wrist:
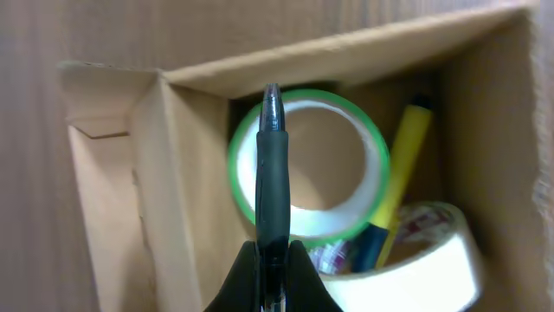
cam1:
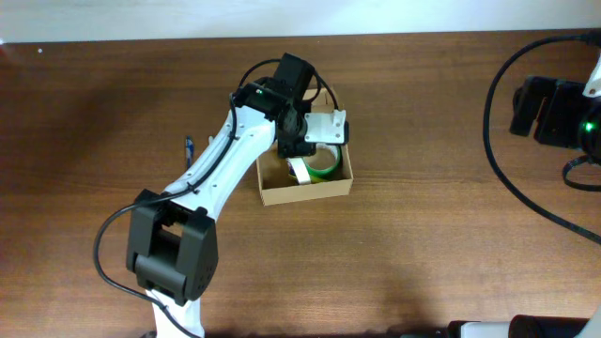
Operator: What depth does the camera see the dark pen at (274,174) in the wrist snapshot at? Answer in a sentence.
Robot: I'd estimate 9.3 cm.
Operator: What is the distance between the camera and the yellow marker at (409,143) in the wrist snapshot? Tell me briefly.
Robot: Estimated at 16.7 cm.
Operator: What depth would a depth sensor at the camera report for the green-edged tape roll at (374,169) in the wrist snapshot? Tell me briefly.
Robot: Depth: 15.5 cm.
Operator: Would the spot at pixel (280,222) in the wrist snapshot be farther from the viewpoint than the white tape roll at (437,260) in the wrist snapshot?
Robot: no
